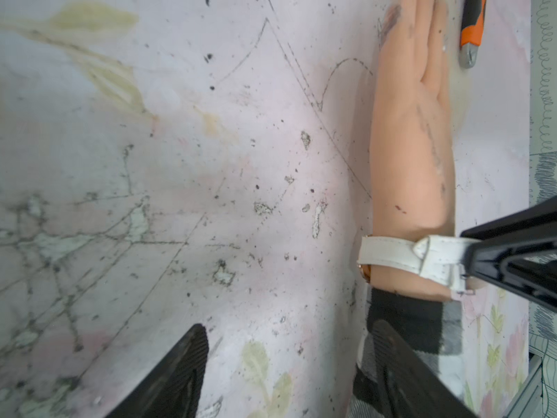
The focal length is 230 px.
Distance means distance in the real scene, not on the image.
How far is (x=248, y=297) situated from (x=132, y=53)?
4.59 inches

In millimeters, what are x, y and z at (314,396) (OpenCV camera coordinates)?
(24, 113, 152)

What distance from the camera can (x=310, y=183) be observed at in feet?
0.483

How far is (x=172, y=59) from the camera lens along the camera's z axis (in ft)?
0.348

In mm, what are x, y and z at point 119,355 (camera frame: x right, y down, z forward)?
(-64, 55, 99)

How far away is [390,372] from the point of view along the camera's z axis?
0.264ft

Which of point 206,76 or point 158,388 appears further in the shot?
point 206,76

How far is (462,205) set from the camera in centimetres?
25.8

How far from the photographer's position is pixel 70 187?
3.56 inches

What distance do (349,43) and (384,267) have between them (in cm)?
14.5

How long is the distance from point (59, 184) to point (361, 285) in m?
0.175

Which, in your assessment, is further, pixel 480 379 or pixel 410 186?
pixel 480 379

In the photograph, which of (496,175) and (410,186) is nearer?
(410,186)

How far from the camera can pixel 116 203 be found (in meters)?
0.097

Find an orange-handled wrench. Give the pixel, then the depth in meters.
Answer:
(472, 29), 0.239 meters

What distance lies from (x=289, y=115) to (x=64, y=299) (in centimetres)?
12.8

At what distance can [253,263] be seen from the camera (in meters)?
0.128

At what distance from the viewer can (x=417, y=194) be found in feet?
0.376
